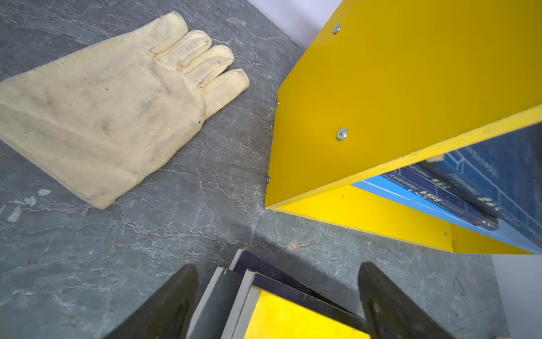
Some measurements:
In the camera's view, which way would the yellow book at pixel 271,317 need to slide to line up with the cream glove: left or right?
left
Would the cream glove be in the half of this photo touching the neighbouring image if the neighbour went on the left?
yes
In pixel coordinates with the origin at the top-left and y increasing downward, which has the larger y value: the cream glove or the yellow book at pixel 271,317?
the yellow book
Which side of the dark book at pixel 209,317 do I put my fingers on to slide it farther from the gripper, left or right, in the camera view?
right
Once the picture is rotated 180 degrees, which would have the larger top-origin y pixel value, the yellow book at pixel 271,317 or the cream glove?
the cream glove
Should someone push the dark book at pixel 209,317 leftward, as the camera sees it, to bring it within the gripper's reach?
no
